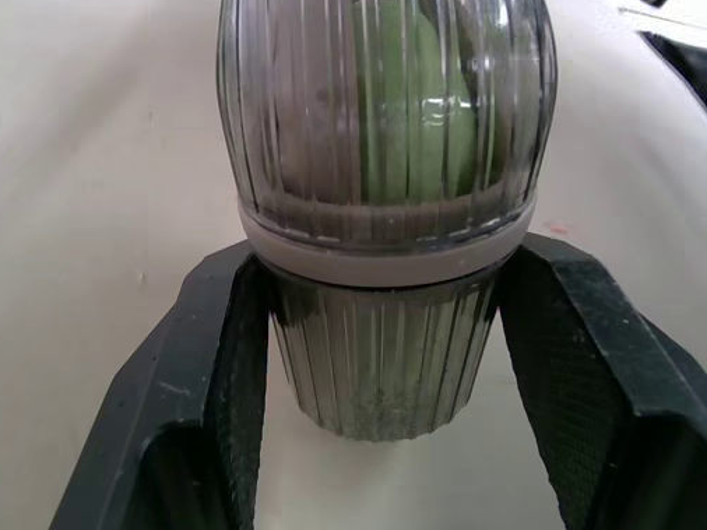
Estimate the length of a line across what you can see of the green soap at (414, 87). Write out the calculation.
Actual span ≈ 2.1 cm
Edge pixels: (411, 21), (421, 201)
Apparent span = √((421 - 411)² + (201 - 21)²) = 180 px
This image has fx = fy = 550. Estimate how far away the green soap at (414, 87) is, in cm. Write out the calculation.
Distance = focal length × actual span / apparent span = 550 × 2.1 / 180 = 6.4 cm
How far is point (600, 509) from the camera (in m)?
0.062
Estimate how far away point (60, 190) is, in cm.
17.7
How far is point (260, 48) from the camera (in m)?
0.068
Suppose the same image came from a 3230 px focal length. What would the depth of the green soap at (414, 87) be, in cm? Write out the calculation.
Distance = focal length × actual span / apparent span = 3230 × 2.1 / 180 = 37.7 cm
